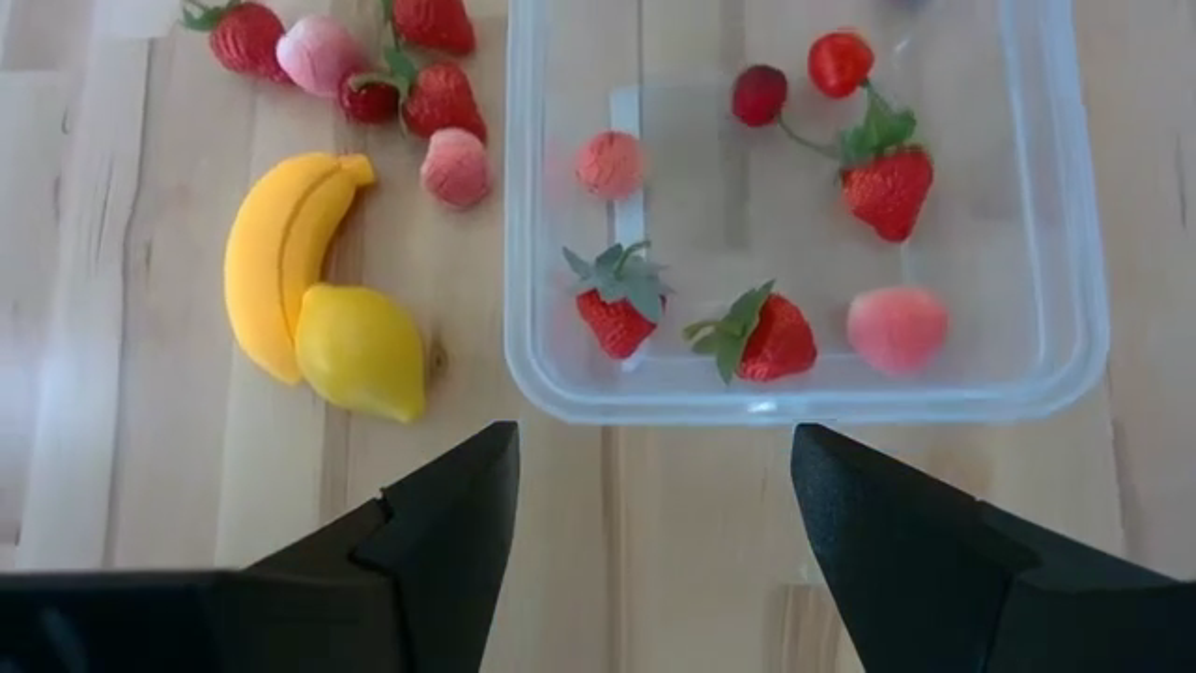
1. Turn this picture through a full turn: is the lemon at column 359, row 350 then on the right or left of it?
left
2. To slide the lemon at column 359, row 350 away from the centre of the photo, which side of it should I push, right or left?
right
